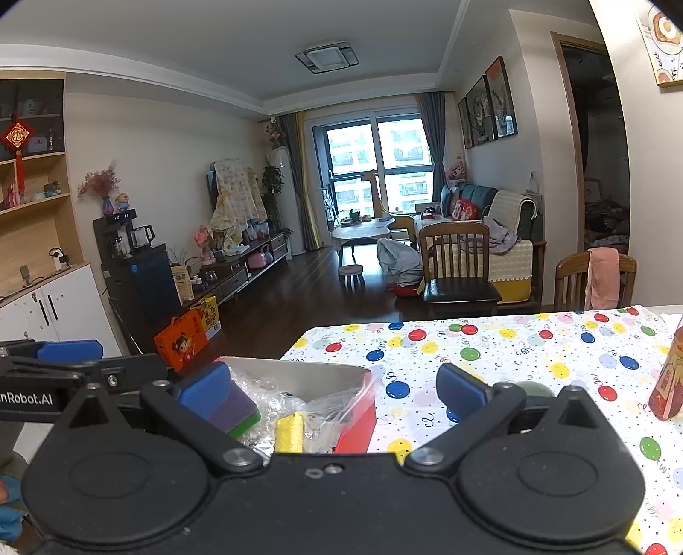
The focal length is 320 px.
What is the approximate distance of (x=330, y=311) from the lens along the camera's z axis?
9.227 ft

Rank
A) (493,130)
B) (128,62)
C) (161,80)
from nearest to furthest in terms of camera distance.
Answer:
(128,62), (161,80), (493,130)

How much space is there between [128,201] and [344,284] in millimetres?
2273

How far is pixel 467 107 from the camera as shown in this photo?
324.4cm

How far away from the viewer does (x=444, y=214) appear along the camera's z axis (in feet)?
13.399

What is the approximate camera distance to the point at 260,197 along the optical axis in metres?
4.279

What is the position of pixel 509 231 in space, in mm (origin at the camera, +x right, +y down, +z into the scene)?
(1145, -400, 1860)

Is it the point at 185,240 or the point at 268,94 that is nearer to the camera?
the point at 185,240

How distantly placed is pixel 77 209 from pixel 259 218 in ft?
8.733

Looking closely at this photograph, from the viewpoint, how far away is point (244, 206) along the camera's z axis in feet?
12.608

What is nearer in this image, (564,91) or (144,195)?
(564,91)

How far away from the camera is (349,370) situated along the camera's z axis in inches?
18.21

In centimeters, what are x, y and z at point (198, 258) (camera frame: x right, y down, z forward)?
(-144.0, -35.2, 311.0)

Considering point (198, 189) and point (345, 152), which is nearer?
point (198, 189)

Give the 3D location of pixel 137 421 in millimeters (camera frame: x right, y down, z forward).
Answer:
(-58, 38, 75)

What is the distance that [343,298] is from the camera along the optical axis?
3036 mm

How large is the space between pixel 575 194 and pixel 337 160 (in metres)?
3.920

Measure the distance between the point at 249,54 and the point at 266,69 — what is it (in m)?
0.533

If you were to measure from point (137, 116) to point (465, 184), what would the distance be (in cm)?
392.6

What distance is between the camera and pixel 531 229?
189.0 centimetres

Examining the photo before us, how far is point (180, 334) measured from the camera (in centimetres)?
219.2

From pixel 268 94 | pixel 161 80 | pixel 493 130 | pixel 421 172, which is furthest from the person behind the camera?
pixel 421 172

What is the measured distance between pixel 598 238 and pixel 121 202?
441.5 centimetres
